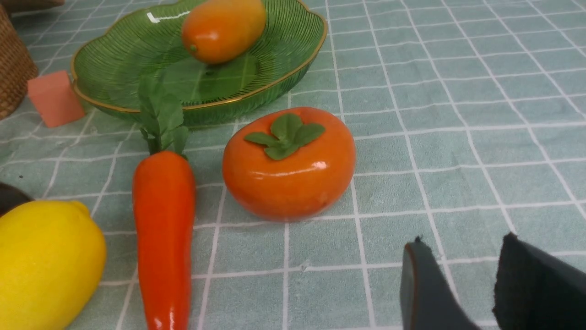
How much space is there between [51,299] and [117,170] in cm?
14.6

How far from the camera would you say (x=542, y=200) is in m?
0.273

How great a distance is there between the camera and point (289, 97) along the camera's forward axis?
1.284ft

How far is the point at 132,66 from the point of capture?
0.451m

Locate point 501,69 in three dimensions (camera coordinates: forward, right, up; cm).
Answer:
(39.3, 18.7, 9.7)

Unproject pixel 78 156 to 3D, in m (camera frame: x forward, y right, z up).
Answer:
(0.355, -0.189, 0.013)

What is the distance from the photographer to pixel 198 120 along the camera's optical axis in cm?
34.4

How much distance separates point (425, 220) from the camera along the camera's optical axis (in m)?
0.270

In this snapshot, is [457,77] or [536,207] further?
[457,77]

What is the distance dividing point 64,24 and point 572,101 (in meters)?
0.622

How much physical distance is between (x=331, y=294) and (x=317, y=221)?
55 mm

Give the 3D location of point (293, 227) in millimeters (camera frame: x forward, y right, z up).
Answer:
(276, -6, -36)

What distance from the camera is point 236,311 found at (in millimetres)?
236

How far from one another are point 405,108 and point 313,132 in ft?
0.453

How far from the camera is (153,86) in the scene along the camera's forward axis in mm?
324

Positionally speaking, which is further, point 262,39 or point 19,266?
point 262,39

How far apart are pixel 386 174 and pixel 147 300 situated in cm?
17.9

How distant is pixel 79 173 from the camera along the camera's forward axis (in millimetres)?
339

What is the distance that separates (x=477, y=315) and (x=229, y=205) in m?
0.171

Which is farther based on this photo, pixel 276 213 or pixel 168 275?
pixel 276 213

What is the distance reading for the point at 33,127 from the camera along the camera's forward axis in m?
0.395

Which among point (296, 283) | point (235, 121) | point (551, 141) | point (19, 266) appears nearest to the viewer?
point (19, 266)

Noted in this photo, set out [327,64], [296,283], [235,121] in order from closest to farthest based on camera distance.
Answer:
[296,283] < [235,121] < [327,64]
